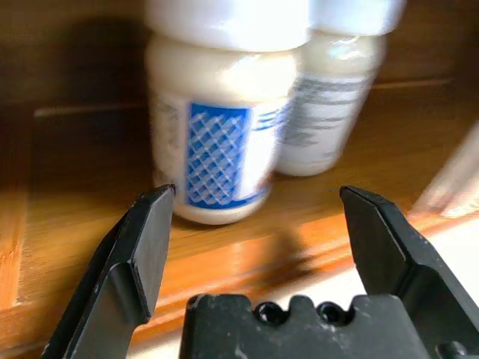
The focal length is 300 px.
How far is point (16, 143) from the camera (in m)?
0.179
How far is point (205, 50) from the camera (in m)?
0.095
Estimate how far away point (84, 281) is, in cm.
6.7
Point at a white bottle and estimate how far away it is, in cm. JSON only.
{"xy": [223, 63], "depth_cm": 9.7}
